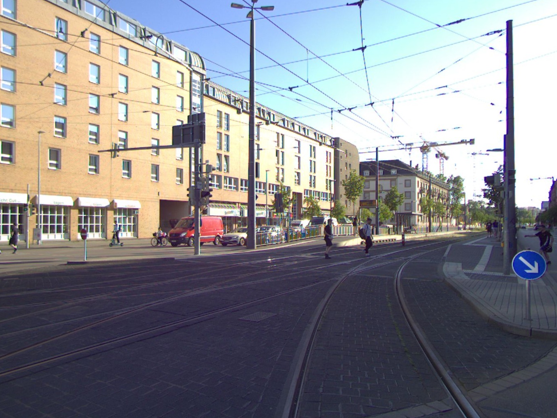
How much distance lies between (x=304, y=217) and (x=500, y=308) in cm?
5868

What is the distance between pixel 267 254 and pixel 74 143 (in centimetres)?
2478

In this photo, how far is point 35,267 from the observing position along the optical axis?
42.5 feet

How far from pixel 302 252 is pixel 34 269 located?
13.2 m

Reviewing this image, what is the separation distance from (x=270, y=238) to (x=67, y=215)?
1978cm

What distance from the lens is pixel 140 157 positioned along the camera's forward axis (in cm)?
4153

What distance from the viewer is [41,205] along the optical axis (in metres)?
32.6

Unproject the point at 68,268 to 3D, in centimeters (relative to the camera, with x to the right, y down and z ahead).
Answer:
(-687, 188, 1252)

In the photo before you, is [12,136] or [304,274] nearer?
[304,274]

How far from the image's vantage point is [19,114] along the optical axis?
3064cm

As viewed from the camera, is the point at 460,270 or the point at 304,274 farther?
the point at 460,270

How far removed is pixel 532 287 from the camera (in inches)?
388

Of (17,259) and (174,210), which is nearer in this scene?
(17,259)

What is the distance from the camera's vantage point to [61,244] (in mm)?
30164

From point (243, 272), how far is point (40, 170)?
27.5 m

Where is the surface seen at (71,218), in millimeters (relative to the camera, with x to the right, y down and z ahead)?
(-18583, 799, 34465)

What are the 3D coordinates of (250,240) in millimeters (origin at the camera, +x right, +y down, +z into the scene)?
(-1711, 1803, 24065)

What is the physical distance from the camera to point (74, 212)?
34720 millimetres

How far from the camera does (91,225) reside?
36497 millimetres

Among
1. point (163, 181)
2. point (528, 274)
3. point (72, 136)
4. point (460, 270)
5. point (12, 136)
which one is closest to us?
point (528, 274)

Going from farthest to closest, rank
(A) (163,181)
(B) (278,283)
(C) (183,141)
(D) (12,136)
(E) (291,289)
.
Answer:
(A) (163,181) > (D) (12,136) > (C) (183,141) > (B) (278,283) > (E) (291,289)

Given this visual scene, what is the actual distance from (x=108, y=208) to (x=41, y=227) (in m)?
6.84

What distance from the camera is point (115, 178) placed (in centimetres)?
3869
